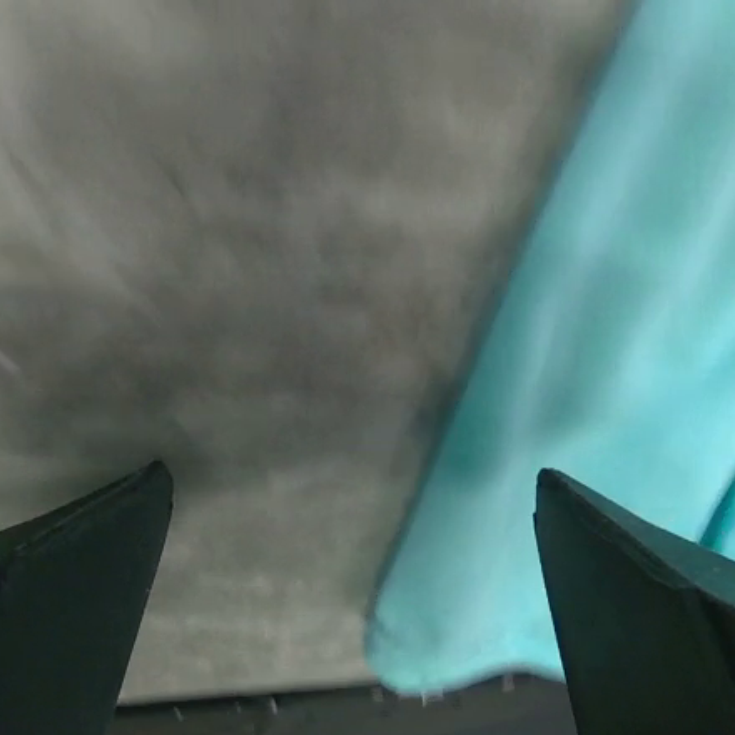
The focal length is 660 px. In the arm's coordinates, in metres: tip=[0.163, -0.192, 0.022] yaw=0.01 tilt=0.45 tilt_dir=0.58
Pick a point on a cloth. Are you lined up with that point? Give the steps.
Cloth: at (695, 349)
Going straight down, the gripper lands at: (324, 441)
Error right in the picture: about 0.098 m
Error up in the picture: about 0.014 m
Picture right, in the arm's axes = (cos(yaw), sin(yaw)) = (cos(0.01), sin(0.01)) = (1.000, 0.010)
Picture up, in the arm's axes = (-sin(yaw), cos(yaw)) = (-0.010, 1.000)
Move = error right * picture right + error up * picture up = 0.098 * (1.000, 0.010) + 0.014 * (-0.010, 1.000) = (0.098, 0.015) m
Goal = tip + move = (0.163, -0.192) + (0.098, 0.015) = (0.261, -0.177) m
Length of the move = sqrt(0.098^2 + 0.015^2) = 0.099 m
Lined up (within 0.02 m)? 0.099 >= 0.02, so no
